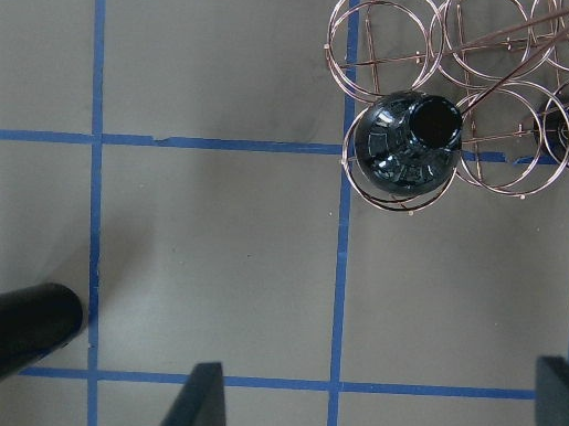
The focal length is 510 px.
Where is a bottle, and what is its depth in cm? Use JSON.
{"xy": [408, 135], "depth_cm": 24.6}
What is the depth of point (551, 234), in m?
0.503
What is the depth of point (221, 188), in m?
0.499
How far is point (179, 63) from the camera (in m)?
0.490
